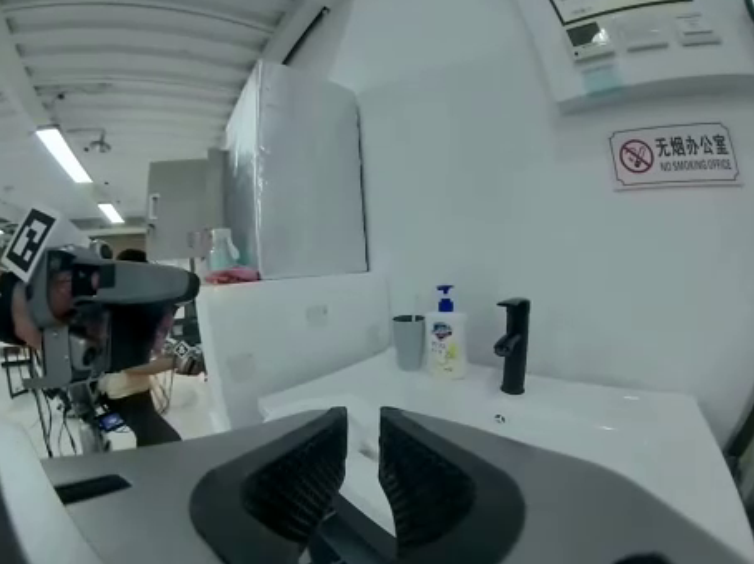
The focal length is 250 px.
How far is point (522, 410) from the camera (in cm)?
36.3
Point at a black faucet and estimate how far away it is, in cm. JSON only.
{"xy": [510, 345], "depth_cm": 36.0}
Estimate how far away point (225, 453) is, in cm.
6.2
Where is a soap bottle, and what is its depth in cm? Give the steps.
Position in the image: (444, 329)
Edge pixels: (445, 286), (445, 377)
Apparent size = 377 - 286 = 91 px
Real size: about 19.7 cm
Depth = focal length * real size / apparent size = 250 * 19.7 / 91 = 54.1 cm
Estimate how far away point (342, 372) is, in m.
0.59
